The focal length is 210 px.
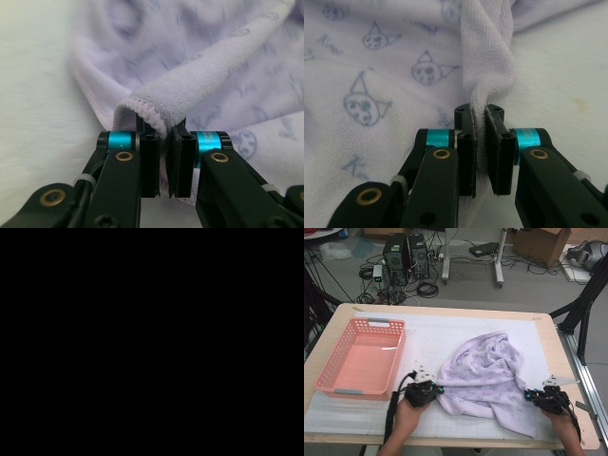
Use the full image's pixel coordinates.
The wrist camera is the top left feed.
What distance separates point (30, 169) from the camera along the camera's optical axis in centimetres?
11.5

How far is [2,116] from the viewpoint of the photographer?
12.9 cm

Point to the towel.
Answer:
(153, 102)

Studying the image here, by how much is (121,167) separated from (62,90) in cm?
10.8

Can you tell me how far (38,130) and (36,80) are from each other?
0.044m

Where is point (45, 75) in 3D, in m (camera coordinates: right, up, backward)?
(-0.083, 0.030, -0.154)

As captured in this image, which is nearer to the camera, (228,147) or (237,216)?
(237,216)

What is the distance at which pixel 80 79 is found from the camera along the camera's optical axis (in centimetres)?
14.9

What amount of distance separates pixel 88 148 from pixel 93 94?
35 millimetres

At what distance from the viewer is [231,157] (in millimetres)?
72

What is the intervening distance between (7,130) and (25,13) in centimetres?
12.8

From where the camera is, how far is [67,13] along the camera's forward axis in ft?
0.658

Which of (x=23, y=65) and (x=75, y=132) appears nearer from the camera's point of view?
(x=75, y=132)

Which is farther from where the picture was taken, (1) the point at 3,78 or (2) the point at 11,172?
(1) the point at 3,78

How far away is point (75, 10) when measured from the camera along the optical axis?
0.206 metres

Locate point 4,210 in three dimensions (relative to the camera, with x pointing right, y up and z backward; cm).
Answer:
(-7.7, -5.0, -10.2)

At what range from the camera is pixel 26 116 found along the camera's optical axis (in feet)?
0.435

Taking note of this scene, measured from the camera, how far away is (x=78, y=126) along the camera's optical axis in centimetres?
13.6
